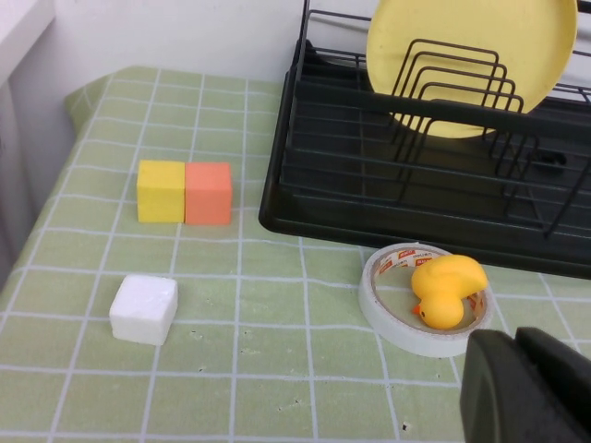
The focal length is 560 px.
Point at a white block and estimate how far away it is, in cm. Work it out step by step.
Position in the image: (144, 305)
Edges: (138, 342), (148, 276)
Size in pixels = √((148 − 138)² + (342 − 276)²) = 67 px
Actual size ≈ 4.4 cm
Distance = focal length × actual size / size in pixels = 560 × 4.4 / 67 = 36.8 cm
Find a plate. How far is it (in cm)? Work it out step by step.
Position in the image: (434, 50)
Edges: (367, 56), (570, 56)
Size in pixels = 570 − 367 = 203 px
Actual size ≈ 20.0 cm
Distance = focal length × actual size / size in pixels = 560 × 20.0 / 203 = 55.2 cm
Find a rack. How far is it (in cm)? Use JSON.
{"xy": [360, 174], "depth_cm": 50.8}
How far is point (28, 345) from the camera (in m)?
0.358
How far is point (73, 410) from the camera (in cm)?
32.9
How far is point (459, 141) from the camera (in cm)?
60.1
